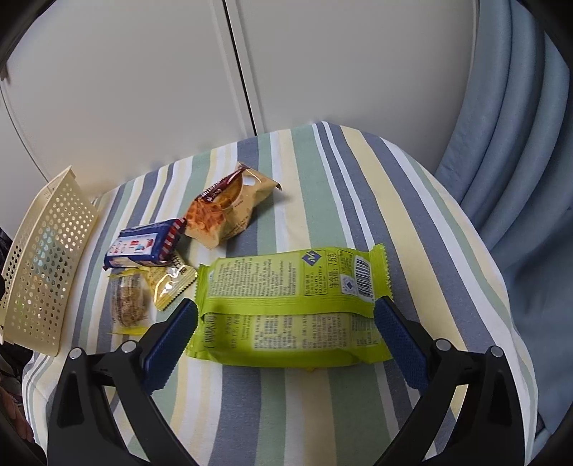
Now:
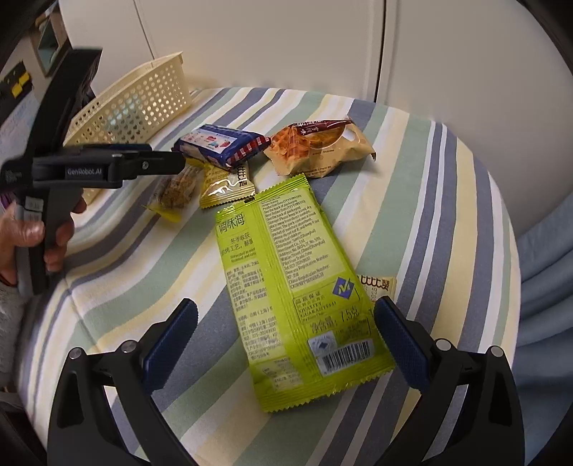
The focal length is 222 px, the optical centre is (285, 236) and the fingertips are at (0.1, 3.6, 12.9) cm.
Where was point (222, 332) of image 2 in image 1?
[245, 402]
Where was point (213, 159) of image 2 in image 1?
[146, 262]
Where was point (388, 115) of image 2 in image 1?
[273, 141]
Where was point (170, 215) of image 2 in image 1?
[137, 330]
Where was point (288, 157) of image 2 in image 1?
[209, 229]
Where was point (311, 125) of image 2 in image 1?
[213, 190]
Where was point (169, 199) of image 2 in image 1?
[129, 317]
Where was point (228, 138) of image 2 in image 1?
[149, 235]
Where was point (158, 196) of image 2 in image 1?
[117, 318]
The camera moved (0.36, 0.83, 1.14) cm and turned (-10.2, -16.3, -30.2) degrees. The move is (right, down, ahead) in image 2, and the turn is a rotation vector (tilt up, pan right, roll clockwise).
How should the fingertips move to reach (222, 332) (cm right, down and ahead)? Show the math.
Match in image 1: (245, 402)
Lens distortion: too large to triangulate
Estimated depth ≈ 14.3 cm
Right of the camera ≈ -4.5 cm
Down from the camera ≈ 6.8 cm
From the fingertips = (right, down, depth) - fingertips = (-4.5, 6.8, 14.3) - (0.1, 3.6, 12.9) = (-4.6, 3.2, 1.4) cm
Between the fingers? no
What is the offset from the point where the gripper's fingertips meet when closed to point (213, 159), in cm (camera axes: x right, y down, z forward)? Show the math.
Match in image 1: (146, 262)
Lens distortion: too large to triangulate
Estimated depth ≈ 19.5 cm
Right of the camera ≈ -6.9 cm
Down from the camera ≈ -7.3 cm
From the fingertips = (right, down, depth) - fingertips = (-6.9, -7.3, 19.5) - (0.1, 3.6, 12.9) = (-7.0, -10.9, 6.6) cm
Between the fingers? no
